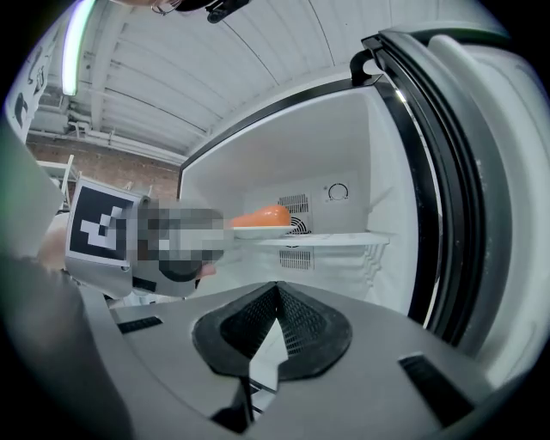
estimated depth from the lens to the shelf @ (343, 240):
5.0 inches
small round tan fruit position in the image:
Not in frame
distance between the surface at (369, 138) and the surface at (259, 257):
15.0 inches
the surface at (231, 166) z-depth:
9.7 inches
